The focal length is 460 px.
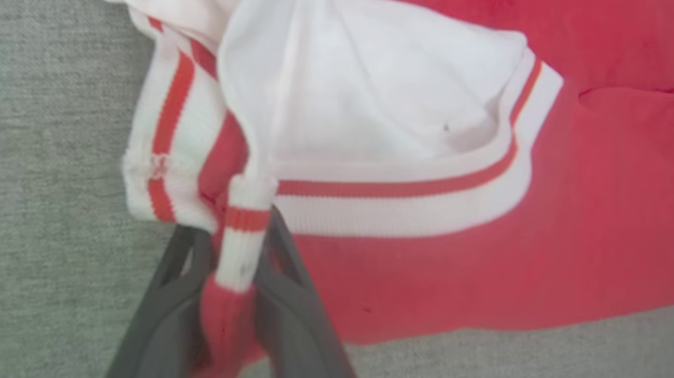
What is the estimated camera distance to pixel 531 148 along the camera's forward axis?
17.1 cm

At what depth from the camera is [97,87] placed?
118 millimetres

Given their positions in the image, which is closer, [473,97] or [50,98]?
[50,98]

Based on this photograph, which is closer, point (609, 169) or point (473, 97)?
point (473, 97)

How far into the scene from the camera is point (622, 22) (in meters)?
0.199

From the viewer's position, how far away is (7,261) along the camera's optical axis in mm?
106

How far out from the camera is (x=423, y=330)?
0.163 metres

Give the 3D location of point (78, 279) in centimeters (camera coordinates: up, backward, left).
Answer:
(-2.5, -11.4, 6.9)

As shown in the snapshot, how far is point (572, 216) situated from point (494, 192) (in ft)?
0.190

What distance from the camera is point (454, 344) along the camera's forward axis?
0.559ft

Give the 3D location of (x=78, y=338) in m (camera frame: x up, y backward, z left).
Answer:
(-0.041, -0.113, 0.069)

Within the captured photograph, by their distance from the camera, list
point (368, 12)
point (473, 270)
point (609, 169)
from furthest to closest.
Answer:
point (609, 169) → point (473, 270) → point (368, 12)

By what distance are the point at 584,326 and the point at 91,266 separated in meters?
0.185

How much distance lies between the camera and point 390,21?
137 mm

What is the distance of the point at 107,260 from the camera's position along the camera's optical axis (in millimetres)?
117

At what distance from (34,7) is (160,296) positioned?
0.096 m

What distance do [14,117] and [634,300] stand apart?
232 mm

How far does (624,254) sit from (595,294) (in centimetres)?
1.9

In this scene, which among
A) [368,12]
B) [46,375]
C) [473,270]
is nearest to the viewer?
[46,375]

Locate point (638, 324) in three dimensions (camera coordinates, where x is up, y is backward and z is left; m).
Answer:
(-0.056, -0.214, -0.124)

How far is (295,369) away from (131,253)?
0.242ft

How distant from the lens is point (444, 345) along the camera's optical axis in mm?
169

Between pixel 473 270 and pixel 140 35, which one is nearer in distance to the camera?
pixel 140 35
